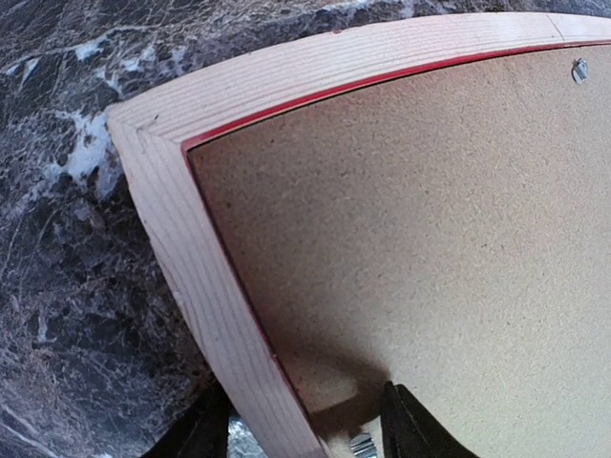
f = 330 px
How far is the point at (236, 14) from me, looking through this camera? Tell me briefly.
The range from the camera to the point at (236, 14) is 89 mm.
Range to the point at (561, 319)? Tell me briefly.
The camera sees the point at (561, 319) at a depth of 110 mm.
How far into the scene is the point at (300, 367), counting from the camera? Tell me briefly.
From the lens, the point at (300, 367) is about 88 mm away.
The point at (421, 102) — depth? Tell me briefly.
The estimated depth of the point at (421, 102) from the camera is 91 mm.
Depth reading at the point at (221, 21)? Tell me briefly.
The range from the camera to the point at (221, 21) is 88 mm.
